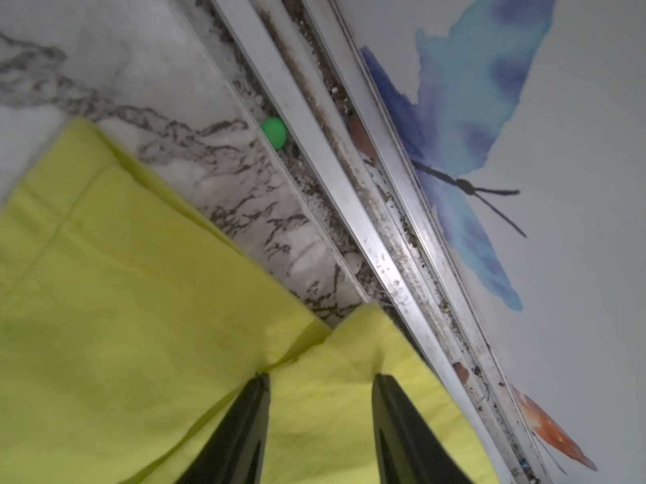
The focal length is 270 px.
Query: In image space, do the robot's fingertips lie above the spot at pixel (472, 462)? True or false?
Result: True.
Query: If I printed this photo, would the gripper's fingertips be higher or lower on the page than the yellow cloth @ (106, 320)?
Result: Lower.
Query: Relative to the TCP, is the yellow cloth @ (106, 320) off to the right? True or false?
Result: False.
